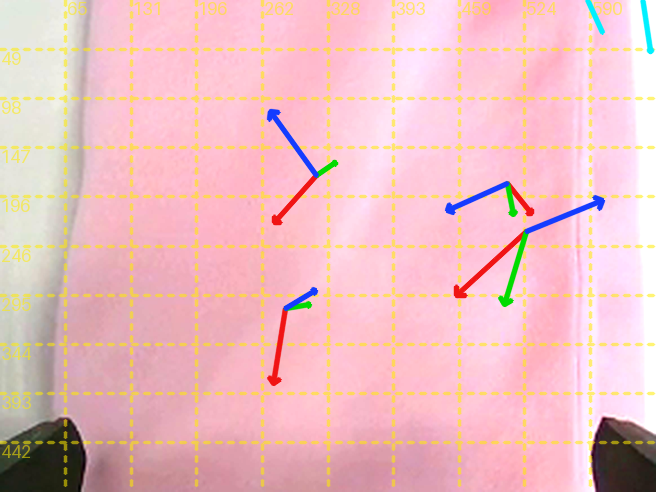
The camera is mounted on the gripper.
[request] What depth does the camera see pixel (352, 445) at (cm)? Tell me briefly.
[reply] Approximately 17.9 cm.
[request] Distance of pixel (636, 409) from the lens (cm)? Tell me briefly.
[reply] Its depth is about 20.1 cm.
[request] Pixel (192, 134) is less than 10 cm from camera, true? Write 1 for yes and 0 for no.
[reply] 0
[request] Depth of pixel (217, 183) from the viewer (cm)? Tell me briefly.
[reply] About 18.8 cm from the camera.
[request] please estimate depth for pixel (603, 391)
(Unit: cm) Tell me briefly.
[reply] That's 20.1 cm.
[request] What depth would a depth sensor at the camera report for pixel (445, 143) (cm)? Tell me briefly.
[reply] Around 20.1 cm.
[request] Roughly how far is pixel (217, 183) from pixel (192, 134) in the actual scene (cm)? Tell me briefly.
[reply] Straight line: 1.2 cm.
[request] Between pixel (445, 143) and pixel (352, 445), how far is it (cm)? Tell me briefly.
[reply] I get 7.1 cm.
